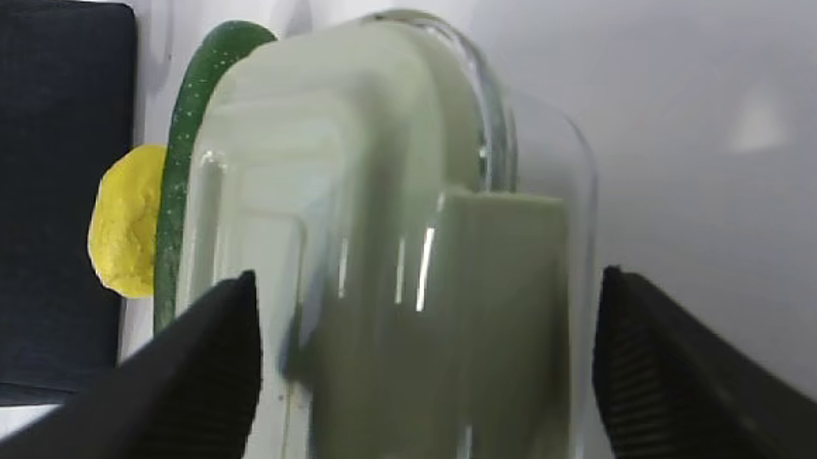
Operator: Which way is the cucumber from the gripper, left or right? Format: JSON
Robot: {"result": "left"}
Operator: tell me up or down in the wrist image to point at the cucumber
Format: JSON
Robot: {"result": "up"}
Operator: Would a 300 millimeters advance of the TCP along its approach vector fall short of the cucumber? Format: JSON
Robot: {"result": false}
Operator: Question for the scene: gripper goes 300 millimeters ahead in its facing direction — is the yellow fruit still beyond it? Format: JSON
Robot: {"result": false}
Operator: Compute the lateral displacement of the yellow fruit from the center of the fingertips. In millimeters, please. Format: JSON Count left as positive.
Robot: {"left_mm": 121}
